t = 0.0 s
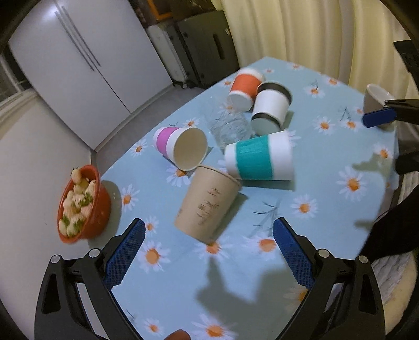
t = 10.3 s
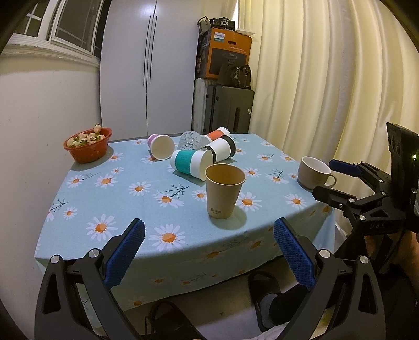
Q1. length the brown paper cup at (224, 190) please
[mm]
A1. around 103 mm

